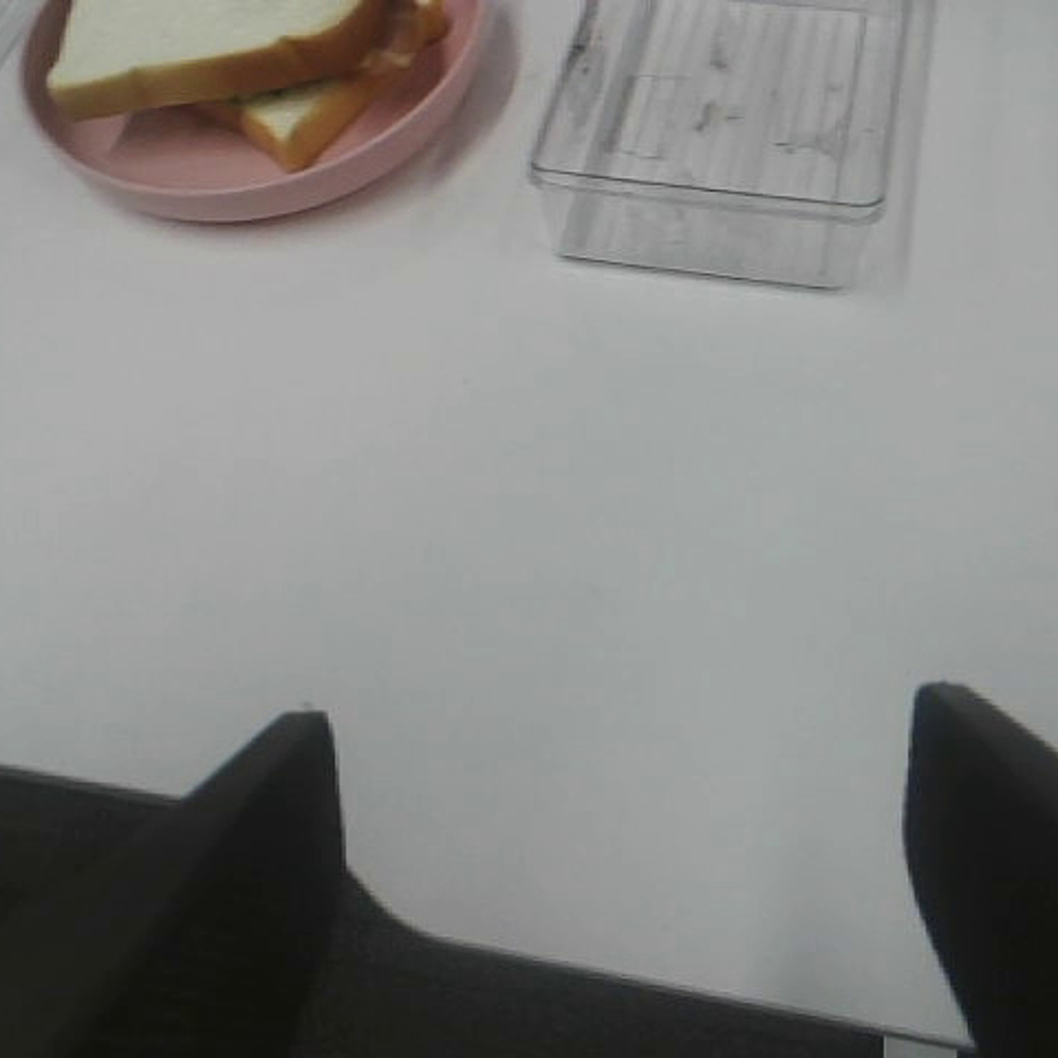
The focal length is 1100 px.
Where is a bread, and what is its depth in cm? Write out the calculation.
Location: (131, 54)
Opposite edges: (58, 59), (362, 59)
Size in pixels = 362 - 58 = 304 px
Physical size ≈ 12.0 cm
Depth = focal length · physical size / size in pixels = 1100 · 12.0 / 304 = 43.4 cm
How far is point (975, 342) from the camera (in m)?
0.418
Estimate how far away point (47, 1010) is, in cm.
6.7
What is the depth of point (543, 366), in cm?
42.0
